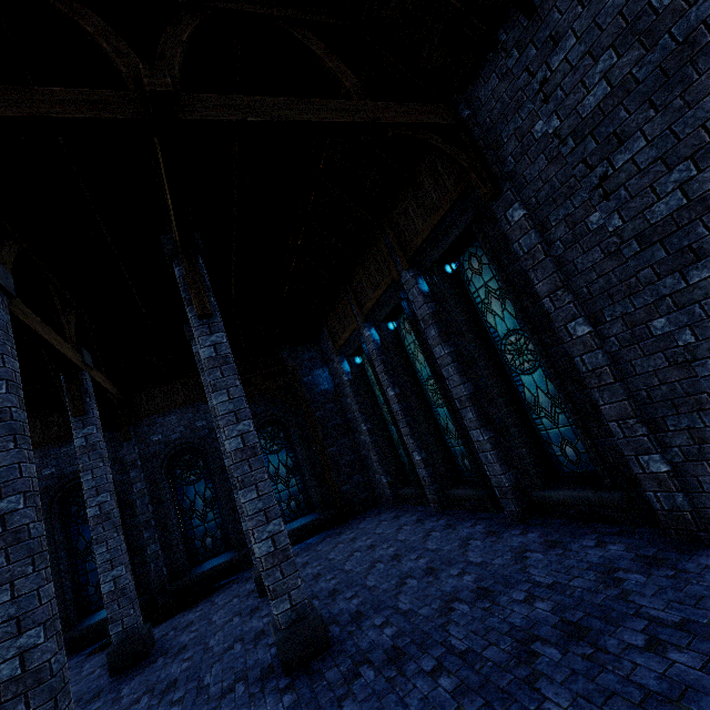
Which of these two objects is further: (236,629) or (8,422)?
(236,629)

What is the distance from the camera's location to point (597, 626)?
12.0 feet

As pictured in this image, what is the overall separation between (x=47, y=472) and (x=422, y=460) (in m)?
11.4

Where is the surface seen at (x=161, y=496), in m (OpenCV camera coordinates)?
(-6.25, 4.56, 11.45)

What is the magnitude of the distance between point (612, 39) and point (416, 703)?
7.31 meters

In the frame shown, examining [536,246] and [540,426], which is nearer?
[536,246]

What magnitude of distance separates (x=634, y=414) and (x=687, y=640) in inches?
94.1

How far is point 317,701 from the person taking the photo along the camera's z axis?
4.16 m

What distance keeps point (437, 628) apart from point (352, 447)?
963 cm

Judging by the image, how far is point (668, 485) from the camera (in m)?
4.45

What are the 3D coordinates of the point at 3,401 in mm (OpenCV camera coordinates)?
(-4941, 648, 4996)

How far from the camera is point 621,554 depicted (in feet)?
15.4

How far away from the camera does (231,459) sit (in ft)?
18.6

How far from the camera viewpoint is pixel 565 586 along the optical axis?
14.7 ft

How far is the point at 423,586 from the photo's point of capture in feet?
19.5

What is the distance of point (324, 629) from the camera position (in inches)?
204

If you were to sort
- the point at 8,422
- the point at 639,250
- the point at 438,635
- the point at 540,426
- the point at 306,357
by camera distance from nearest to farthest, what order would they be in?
the point at 639,250 → the point at 438,635 → the point at 8,422 → the point at 540,426 → the point at 306,357

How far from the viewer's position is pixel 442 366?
26.0ft

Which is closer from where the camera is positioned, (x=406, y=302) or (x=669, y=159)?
(x=669, y=159)

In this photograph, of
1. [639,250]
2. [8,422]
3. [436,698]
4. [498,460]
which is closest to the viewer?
[436,698]

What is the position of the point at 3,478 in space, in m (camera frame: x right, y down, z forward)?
(-4.66, 1.64, 4.71)

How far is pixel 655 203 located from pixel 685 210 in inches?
11.6

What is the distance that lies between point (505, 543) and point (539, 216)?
5.49m
